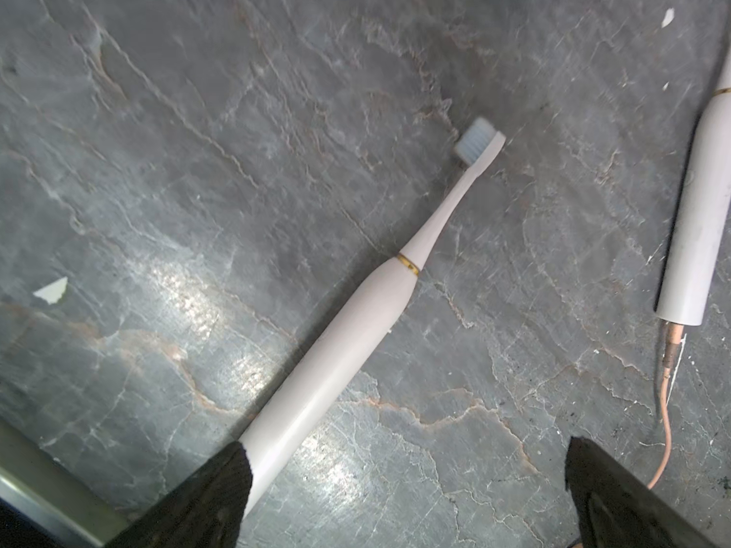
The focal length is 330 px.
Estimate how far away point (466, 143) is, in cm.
15.6
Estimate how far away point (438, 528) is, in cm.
21.2
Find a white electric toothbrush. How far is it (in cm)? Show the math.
Location: (312, 387)
Edges: (346, 302), (387, 332)
Apparent size = √((387 - 346)² + (332 - 302)²) = 51 px
Actual size ≈ 2.3 cm
Depth = focal length · actual size / apparent size = 330 · 2.3 / 51 = 14.9 cm
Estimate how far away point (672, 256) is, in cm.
21.7
